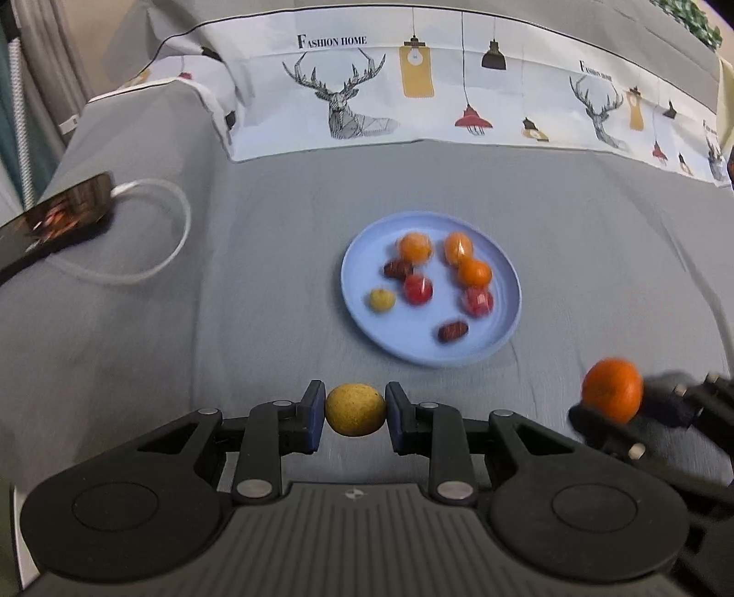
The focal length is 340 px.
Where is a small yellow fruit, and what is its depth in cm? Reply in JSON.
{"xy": [382, 300], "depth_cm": 34.5}
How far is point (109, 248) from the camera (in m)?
0.221
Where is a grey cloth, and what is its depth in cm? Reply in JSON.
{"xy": [230, 276], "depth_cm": 38.1}
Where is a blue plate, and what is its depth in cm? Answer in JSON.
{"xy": [500, 331], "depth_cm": 33.1}
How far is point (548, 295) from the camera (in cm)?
37.0
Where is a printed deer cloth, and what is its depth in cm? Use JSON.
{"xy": [367, 92], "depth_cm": 54.0}
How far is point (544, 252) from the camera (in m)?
0.407
